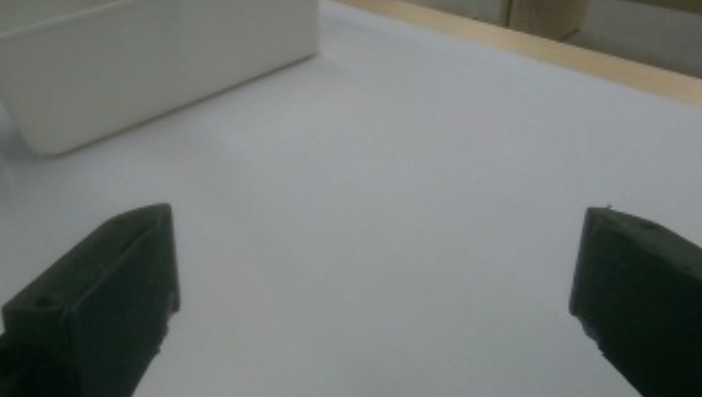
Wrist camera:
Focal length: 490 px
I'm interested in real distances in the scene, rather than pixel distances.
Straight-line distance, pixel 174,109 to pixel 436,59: 23 centimeters.
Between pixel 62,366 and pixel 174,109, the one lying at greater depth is pixel 174,109.
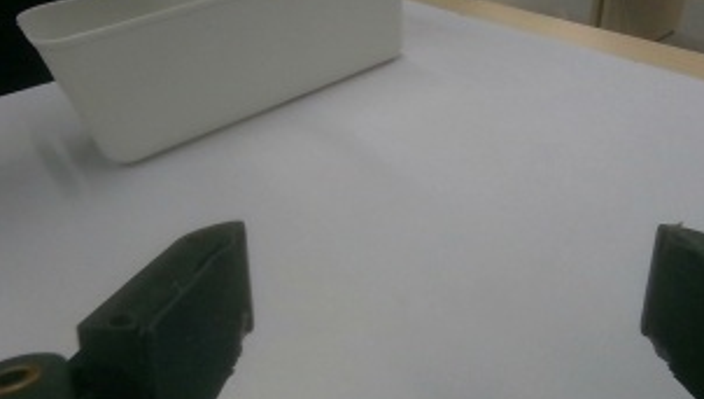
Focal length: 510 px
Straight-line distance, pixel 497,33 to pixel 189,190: 32 centimeters.
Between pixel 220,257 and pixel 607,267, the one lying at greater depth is pixel 607,267.
